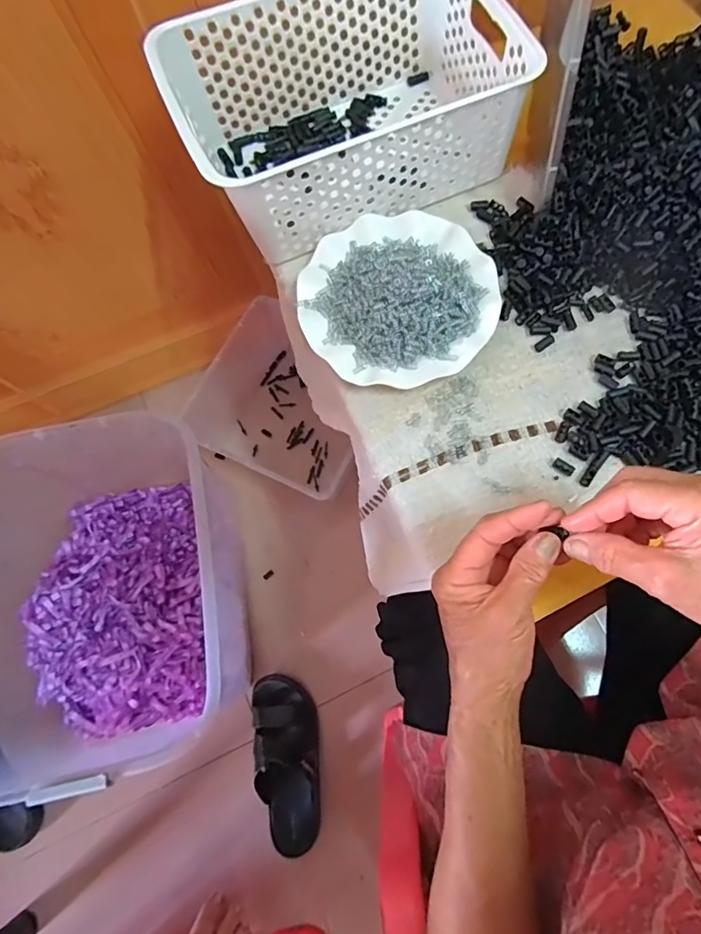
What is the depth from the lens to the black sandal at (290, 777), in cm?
79.6
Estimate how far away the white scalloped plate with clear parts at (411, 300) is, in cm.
45.7
